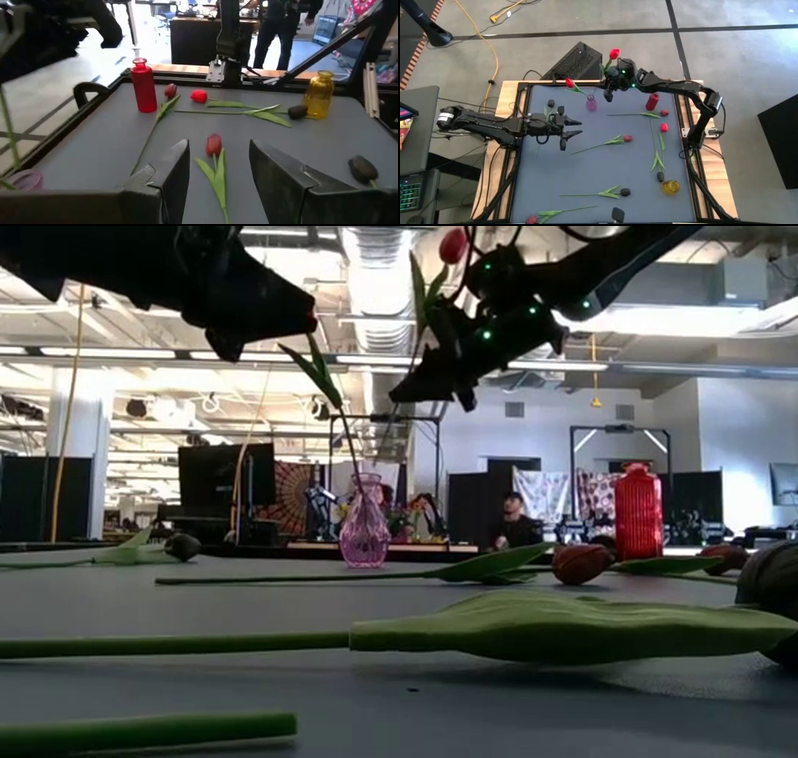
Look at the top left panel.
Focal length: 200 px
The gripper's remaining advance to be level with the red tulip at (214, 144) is 24.8 cm.
